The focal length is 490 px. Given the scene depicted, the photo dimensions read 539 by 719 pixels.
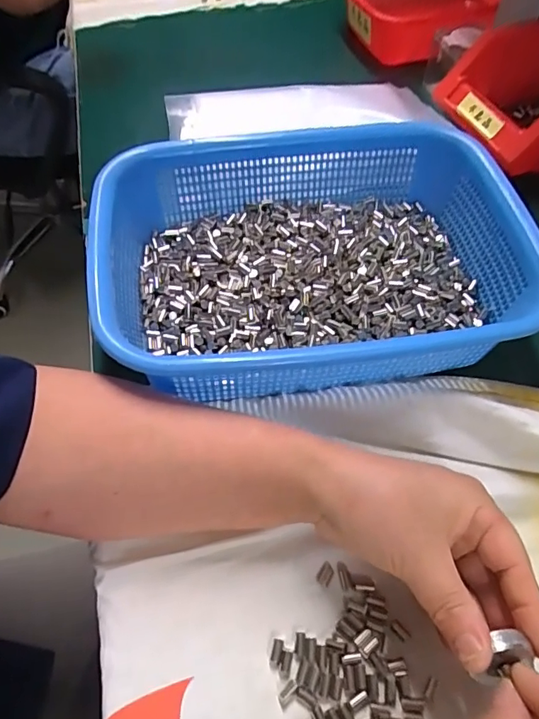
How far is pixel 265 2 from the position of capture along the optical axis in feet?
2.309

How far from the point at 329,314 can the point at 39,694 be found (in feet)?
1.206

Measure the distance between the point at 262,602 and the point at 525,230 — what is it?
28.5cm

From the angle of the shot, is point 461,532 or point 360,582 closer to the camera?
point 461,532

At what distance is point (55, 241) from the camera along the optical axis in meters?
1.403

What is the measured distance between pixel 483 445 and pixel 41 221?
1.400 m

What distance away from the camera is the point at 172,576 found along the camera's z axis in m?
0.274

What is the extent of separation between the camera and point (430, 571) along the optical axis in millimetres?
217

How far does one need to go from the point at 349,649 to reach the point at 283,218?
0.309m

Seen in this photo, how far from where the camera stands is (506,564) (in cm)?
22.1

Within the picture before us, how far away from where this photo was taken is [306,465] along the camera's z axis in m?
0.245

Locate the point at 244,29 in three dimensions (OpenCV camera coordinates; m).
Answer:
(-0.035, -0.468, 0.733)

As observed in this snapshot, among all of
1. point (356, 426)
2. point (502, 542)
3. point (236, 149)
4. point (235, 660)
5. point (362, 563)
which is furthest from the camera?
point (236, 149)

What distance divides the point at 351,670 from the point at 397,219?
33.1 cm

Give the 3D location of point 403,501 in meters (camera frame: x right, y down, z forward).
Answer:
(0.064, 0.068, 0.232)

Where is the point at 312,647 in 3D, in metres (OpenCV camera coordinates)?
(0.023, 0.153, 0.254)

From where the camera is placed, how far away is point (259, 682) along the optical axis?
247mm

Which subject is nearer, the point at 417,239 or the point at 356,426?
the point at 356,426

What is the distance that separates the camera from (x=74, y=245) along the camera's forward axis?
4.669 ft

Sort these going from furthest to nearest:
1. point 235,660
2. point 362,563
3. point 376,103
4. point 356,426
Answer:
point 376,103
point 356,426
point 362,563
point 235,660

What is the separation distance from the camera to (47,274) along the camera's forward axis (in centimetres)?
141.1

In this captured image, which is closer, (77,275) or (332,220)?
(332,220)

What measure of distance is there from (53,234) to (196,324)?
4.028 feet
